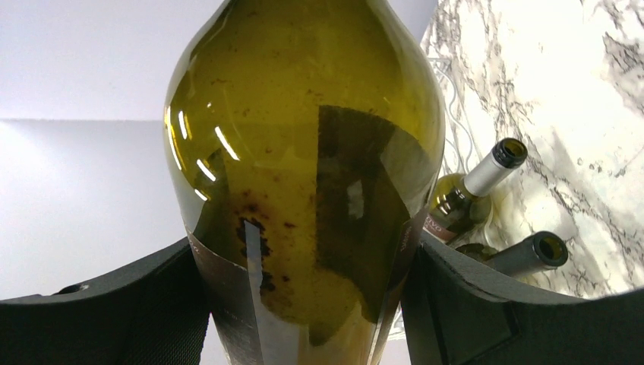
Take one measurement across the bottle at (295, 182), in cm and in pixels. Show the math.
Actual span ≈ 6.1 cm
Opposite edges: (173, 182), (434, 182)
Apparent span = 434 − 173 = 261 px
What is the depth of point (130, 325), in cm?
7.0
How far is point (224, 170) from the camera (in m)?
0.06
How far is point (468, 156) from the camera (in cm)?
45.2
